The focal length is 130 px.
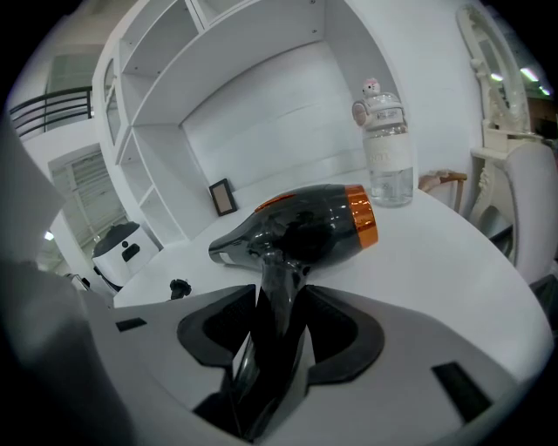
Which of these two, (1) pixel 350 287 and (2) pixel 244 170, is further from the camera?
(2) pixel 244 170

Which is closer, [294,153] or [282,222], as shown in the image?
[282,222]

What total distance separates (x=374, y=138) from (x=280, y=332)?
255 mm

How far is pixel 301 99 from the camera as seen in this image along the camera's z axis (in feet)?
1.13

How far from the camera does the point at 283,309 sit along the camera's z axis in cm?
8.8

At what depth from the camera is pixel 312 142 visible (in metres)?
0.41

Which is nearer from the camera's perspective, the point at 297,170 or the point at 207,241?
the point at 207,241

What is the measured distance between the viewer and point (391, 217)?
0.562ft

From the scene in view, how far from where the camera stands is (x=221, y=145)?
1.580ft

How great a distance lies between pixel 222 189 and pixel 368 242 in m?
0.59

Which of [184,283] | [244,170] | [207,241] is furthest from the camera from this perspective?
[244,170]

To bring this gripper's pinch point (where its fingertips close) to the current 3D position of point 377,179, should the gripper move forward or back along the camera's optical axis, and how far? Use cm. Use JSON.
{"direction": "forward", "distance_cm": 7.4}

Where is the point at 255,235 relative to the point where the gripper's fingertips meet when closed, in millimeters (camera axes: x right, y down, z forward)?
(-17, -40, 14)

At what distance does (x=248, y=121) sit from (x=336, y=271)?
54.8 centimetres

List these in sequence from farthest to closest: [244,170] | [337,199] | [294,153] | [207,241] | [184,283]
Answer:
[244,170], [294,153], [207,241], [184,283], [337,199]

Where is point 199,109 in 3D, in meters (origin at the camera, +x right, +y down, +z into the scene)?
(-0.354, -0.487, 0.409)

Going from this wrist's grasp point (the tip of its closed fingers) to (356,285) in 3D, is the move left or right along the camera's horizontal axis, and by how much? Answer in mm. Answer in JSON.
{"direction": "right", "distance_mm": 83}

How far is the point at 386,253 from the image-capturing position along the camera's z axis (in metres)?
0.13

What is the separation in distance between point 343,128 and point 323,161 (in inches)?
5.39

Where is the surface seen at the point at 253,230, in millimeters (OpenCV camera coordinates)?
(-26, 9, 123)

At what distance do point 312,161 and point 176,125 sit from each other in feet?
2.10

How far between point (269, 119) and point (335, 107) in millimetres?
229

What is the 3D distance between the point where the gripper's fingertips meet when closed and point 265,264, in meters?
0.02

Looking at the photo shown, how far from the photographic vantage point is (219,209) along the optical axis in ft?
1.97

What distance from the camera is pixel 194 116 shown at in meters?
0.43

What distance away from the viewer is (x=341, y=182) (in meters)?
0.36

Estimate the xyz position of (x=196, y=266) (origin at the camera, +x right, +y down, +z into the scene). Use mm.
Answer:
(-197, 106, 266)
